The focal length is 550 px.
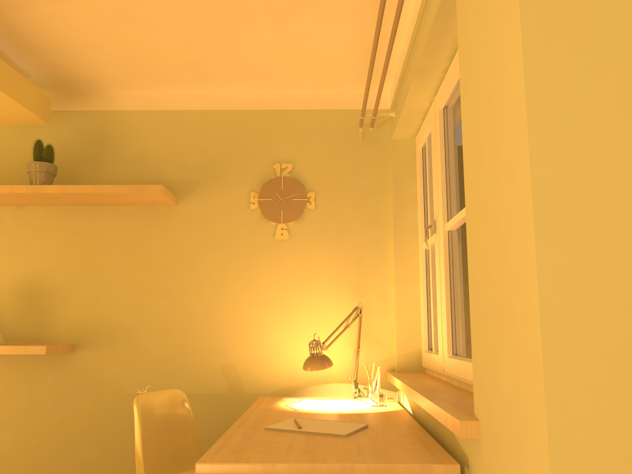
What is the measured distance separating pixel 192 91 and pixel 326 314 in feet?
4.84

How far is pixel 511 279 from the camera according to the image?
110 centimetres

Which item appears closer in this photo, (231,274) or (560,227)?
(560,227)

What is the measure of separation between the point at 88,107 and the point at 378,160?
1.70 metres

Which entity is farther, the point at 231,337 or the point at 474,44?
the point at 231,337

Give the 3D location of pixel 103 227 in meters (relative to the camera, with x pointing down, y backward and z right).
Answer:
(-0.05, -3.04, -1.18)

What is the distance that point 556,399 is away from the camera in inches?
36.7

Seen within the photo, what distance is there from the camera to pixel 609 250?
0.97 meters

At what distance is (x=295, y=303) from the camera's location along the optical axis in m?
2.95

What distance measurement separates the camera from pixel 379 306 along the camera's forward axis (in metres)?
2.94

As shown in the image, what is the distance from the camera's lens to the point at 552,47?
1.04 meters

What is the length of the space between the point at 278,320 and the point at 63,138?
1.61 metres

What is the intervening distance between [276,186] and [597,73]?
7.04 feet

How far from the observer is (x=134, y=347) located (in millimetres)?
2927

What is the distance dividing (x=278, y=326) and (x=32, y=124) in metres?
1.73

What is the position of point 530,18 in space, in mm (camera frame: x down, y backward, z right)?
(-418, -1048, 411)

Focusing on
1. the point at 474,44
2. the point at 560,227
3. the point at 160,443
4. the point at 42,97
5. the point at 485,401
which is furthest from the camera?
the point at 42,97

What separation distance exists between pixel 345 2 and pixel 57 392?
2.42 meters

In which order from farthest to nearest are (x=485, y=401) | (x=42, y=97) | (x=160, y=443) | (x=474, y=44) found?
1. (x=42, y=97)
2. (x=160, y=443)
3. (x=474, y=44)
4. (x=485, y=401)

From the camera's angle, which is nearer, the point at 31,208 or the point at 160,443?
the point at 160,443

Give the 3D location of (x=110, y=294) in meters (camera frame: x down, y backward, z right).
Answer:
(0.31, -2.98, -1.12)

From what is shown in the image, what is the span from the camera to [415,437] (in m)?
1.73

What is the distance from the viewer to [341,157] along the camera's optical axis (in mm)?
3087
